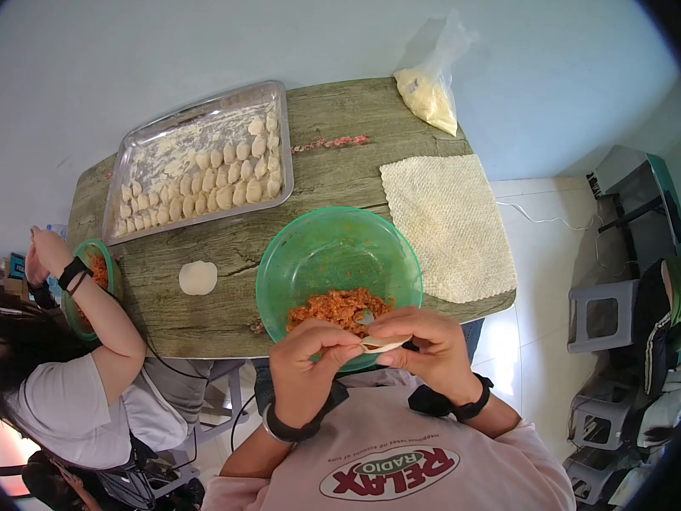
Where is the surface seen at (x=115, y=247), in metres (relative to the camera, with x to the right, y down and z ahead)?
(-0.558, -0.014, 0.472)

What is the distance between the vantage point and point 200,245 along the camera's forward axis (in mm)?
467

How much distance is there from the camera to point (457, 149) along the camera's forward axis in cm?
49.2

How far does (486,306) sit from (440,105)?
427 millimetres

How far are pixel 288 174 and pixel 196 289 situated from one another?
10.94 inches

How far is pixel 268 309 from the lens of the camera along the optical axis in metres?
0.368

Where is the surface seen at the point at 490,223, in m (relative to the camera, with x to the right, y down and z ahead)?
(0.296, -0.060, 0.449)

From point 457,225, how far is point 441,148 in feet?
0.580

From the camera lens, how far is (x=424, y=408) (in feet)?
0.915

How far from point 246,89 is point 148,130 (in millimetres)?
309

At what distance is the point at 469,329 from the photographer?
55.8 cm

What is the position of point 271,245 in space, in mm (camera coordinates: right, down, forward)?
(-101, -14, 377)

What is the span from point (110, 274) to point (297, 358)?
46.0cm

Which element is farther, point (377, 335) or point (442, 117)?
point (442, 117)

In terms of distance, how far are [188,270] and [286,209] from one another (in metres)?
0.229

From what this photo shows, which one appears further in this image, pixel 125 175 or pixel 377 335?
pixel 125 175

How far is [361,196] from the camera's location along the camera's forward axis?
471 mm

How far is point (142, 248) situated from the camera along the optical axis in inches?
18.50

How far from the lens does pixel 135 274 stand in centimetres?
45.6

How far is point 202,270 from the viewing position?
45.0cm
